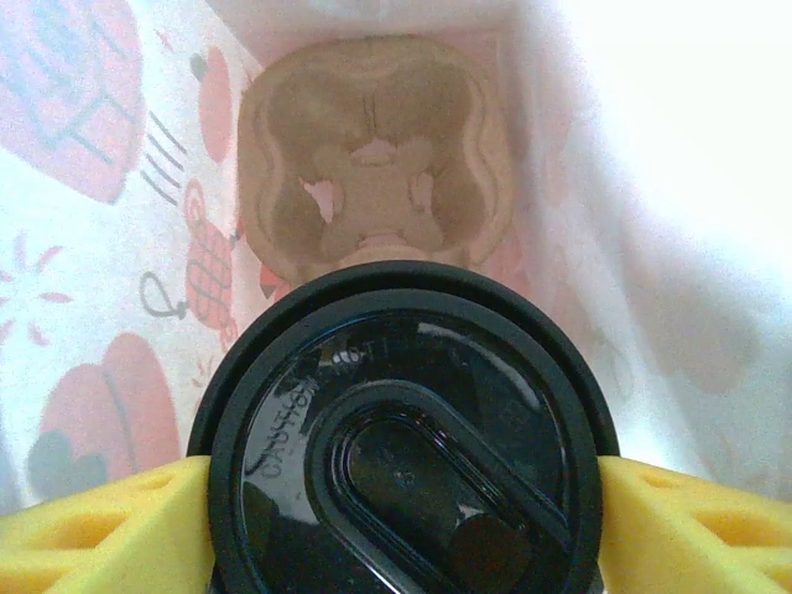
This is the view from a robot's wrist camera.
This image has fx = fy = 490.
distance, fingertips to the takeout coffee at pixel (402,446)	0.4 inches
